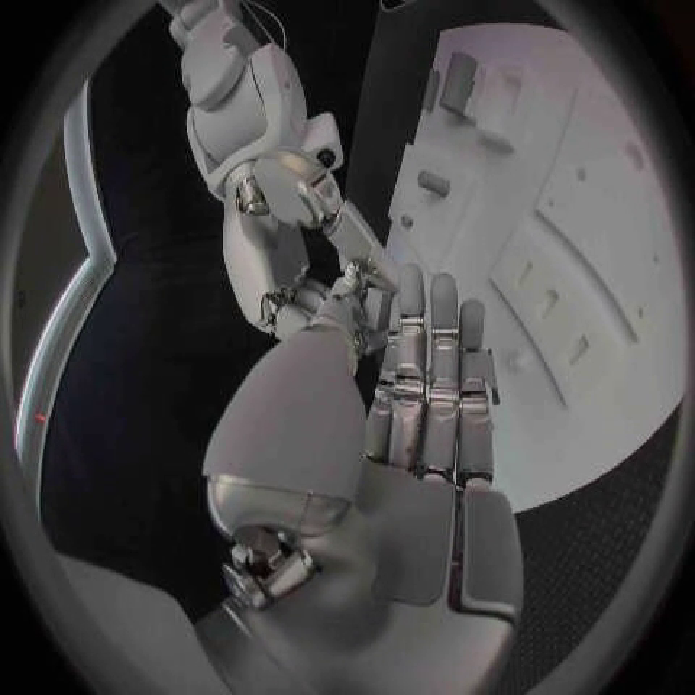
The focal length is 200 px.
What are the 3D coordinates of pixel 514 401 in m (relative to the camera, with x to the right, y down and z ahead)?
(0.142, 0.037, 0.133)

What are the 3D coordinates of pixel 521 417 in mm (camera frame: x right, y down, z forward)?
(144, 47, 125)

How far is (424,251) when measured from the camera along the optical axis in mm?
229

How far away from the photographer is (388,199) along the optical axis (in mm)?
318

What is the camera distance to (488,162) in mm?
124

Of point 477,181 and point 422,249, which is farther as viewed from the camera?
point 422,249

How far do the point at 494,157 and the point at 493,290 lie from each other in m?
0.102

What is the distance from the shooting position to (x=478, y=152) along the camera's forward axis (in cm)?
13.1

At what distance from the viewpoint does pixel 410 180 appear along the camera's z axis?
229 mm

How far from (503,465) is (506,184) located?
0.666ft

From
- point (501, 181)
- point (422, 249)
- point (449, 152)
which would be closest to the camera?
point (501, 181)

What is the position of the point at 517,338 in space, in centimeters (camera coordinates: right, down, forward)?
(13.9, -0.7, 12.9)

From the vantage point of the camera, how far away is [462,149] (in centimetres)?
14.8

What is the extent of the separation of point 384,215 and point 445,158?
17.7cm

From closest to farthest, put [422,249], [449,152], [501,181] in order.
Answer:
[501,181]
[449,152]
[422,249]

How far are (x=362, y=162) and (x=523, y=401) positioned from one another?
0.498 metres

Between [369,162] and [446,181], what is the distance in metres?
0.284

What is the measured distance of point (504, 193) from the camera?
0.118 metres

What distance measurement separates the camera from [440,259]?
0.682 feet

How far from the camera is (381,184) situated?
33.5 cm

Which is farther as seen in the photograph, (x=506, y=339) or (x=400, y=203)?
(x=400, y=203)

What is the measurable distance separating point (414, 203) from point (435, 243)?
6.0 cm

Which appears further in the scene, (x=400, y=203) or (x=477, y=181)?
(x=400, y=203)
